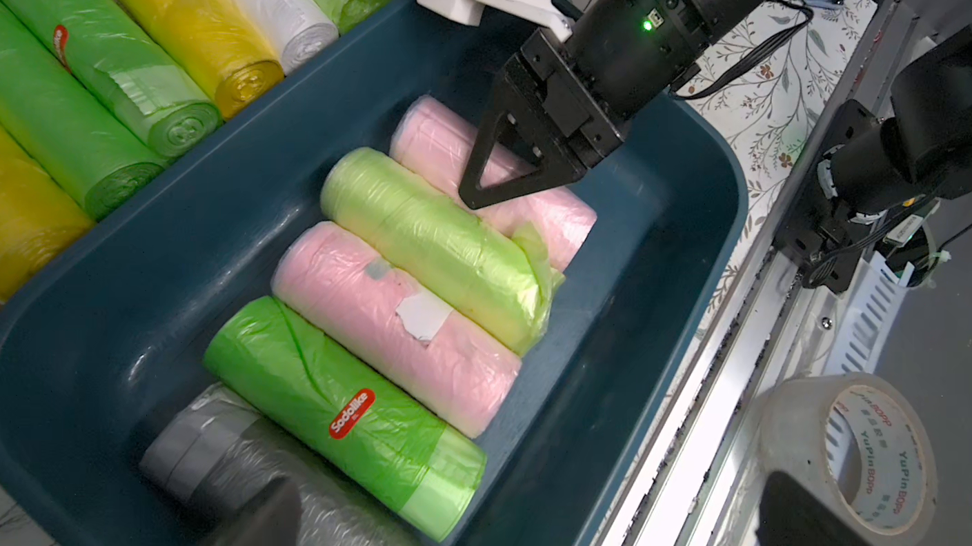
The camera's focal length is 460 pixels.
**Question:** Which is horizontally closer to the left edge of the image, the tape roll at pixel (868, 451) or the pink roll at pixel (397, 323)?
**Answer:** the pink roll

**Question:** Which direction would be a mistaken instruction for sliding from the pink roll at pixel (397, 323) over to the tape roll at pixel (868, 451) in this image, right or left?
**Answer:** left

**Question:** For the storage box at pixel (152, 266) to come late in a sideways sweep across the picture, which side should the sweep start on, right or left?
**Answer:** right

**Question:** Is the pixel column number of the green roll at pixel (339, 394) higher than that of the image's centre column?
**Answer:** no

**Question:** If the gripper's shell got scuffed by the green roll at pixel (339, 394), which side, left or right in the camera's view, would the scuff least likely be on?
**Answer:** right

